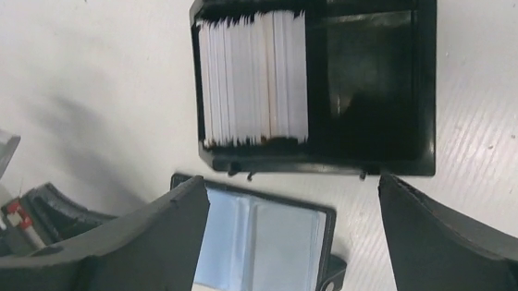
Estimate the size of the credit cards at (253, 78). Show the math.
Physical size ≈ 8.6 cm
Edge pixels: (250, 16), (258, 144)
Size in pixels = √((258 - 250)² + (144 - 16)²) = 128 px
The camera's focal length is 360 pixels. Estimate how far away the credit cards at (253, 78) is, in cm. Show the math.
Distance from the camera = focal length · physical size / size in pixels = 360 · 8.6 / 128 = 24.2 cm
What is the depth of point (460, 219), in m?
0.096
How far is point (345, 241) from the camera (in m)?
0.305
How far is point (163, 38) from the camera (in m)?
0.325
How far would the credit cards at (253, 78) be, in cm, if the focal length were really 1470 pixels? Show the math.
Distance from the camera = focal length · physical size / size in pixels = 1470 · 8.6 / 128 = 98.8 cm
